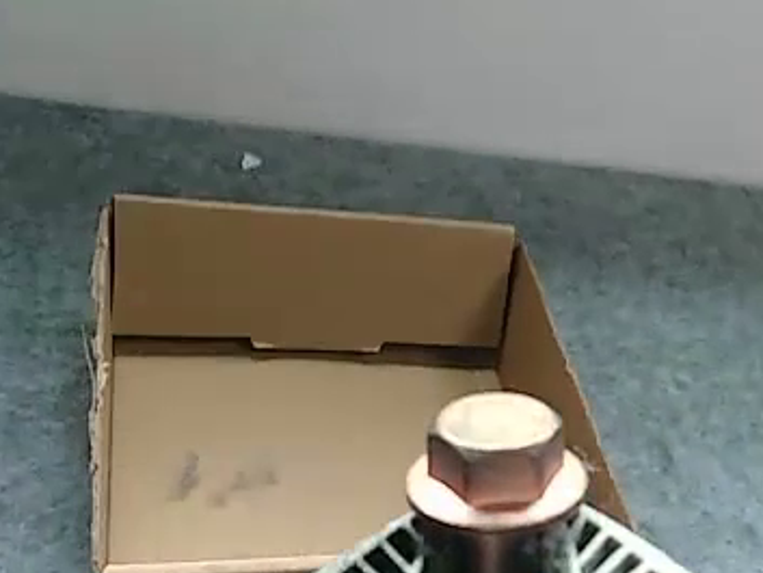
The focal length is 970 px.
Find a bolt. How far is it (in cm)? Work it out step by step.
Location: (496, 442)
Opposite edges: (429, 450), (565, 450)
Size in pixels = 565 - 429 = 136 px
Real size ≈ 1.6 cm
Distance = focal length · real size / size in pixels = 970 · 1.6 / 136 = 11.4 cm
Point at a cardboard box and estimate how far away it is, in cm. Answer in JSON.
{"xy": [279, 349], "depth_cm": 37.4}
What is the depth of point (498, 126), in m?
0.516
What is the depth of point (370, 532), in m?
0.329
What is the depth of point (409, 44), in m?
0.472
